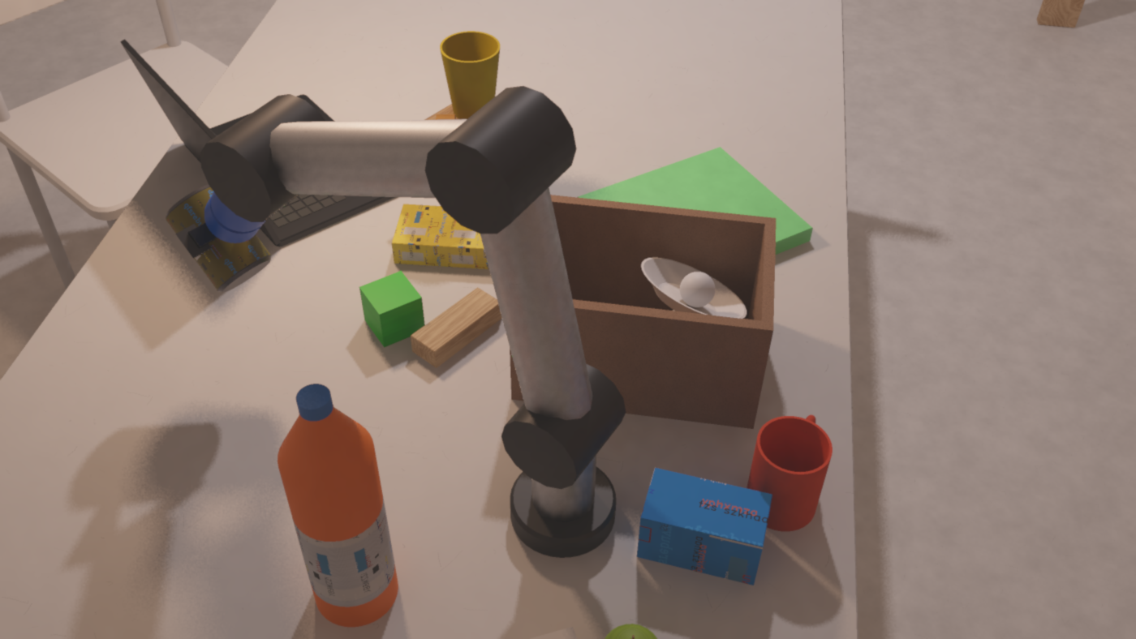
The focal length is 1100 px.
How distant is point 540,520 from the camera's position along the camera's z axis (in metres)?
1.197

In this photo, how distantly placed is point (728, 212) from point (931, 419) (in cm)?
85.4

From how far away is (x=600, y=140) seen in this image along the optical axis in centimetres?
176.6

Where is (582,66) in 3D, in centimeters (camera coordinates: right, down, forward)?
(2.5, -44.3, 192.3)

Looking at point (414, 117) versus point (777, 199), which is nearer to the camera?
point (777, 199)

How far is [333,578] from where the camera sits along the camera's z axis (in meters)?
1.076

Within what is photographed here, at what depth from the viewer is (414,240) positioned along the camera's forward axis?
1524 mm

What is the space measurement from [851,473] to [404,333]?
23.16 inches

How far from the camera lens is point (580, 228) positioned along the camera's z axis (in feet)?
4.600

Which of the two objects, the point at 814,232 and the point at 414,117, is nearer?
the point at 814,232

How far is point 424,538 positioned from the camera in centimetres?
122.0

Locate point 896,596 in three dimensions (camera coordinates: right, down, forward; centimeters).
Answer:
(57.0, 48.1, 190.7)

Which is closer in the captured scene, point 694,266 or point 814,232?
point 694,266

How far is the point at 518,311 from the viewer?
3.293ft

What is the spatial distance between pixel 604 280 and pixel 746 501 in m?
0.405

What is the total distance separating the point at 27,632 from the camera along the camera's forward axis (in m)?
1.131

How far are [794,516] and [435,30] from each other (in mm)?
1195
